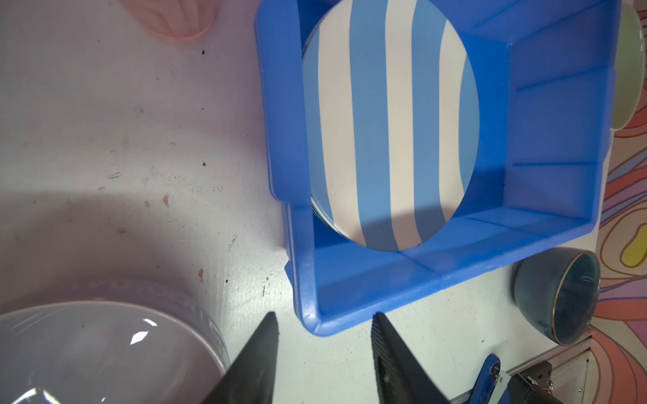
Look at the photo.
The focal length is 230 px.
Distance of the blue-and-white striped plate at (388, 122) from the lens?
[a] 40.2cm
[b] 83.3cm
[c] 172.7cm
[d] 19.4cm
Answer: [d]
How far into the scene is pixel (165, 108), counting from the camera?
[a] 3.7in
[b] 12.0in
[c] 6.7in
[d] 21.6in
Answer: [c]
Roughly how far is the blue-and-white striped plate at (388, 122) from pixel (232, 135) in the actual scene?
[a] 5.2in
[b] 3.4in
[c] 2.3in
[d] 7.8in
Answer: [a]
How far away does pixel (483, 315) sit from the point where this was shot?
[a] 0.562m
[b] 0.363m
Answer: [b]
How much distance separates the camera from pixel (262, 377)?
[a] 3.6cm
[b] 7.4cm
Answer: [b]
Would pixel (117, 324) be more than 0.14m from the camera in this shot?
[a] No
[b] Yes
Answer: [b]
